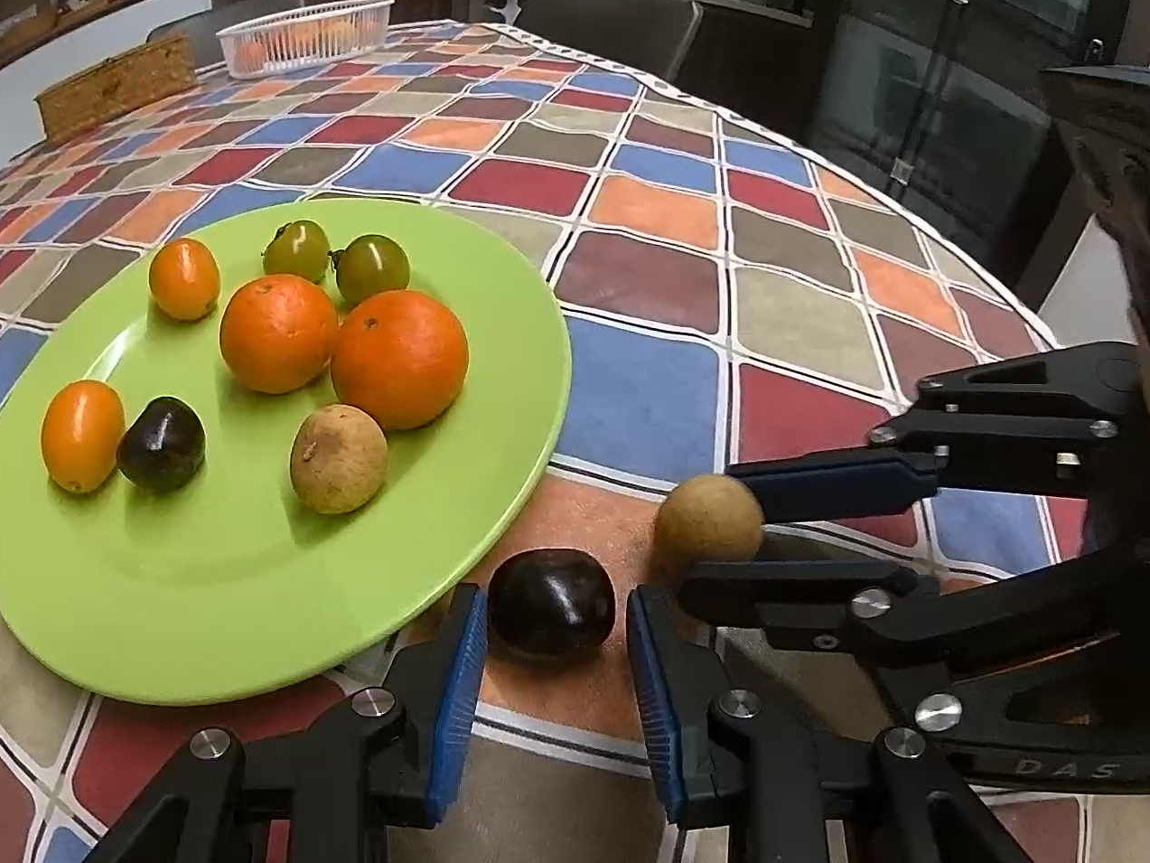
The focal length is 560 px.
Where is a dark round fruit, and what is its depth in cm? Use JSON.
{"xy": [551, 606], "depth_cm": 11.4}
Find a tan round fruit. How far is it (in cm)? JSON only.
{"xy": [707, 525], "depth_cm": 12.6}
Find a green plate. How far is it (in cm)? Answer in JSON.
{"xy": [221, 595], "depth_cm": 11.3}
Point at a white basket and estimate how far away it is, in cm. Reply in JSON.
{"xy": [307, 35], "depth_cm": 52.3}
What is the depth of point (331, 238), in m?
0.21
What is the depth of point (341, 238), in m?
0.21
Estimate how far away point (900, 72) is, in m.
0.86
